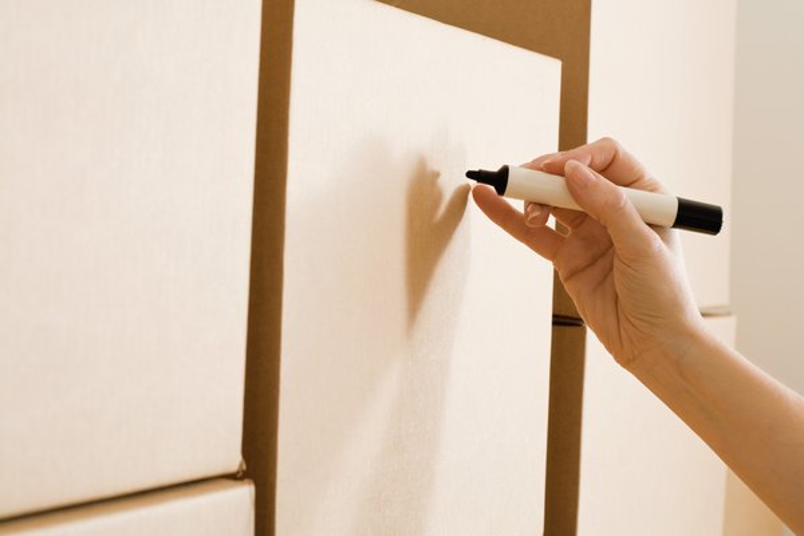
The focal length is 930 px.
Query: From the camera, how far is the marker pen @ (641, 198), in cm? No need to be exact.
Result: 47 cm
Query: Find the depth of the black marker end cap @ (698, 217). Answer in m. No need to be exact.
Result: 0.48 m
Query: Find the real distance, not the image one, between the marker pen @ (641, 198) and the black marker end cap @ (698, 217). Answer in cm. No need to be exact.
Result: 3 cm
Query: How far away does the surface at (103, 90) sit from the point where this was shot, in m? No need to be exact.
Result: 0.36 m
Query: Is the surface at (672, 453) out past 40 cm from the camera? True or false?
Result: true
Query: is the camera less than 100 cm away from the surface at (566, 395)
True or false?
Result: true
